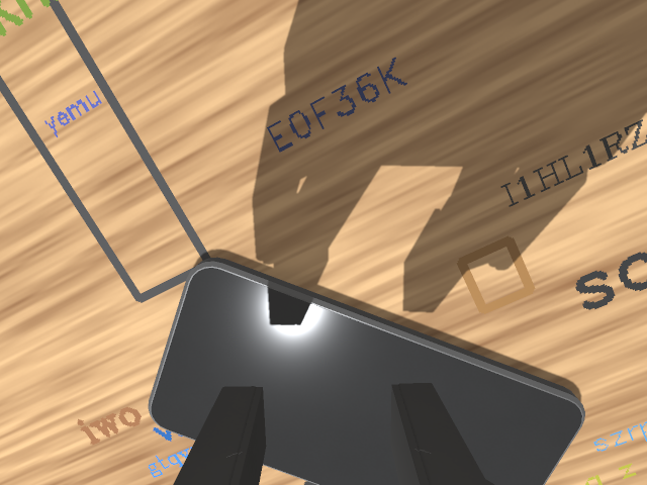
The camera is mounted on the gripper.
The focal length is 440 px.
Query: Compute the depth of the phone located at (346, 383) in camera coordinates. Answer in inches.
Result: It's about 6.5 in away.
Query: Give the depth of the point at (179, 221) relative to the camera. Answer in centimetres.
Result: That's 16.2 cm.
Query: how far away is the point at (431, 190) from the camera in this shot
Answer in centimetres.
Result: 15.4 cm.
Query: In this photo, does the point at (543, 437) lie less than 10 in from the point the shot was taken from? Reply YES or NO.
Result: YES.
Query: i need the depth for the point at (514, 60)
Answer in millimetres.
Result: 141 mm, roughly.
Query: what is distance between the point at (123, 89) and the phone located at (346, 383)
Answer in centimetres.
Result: About 13.3 cm apart.
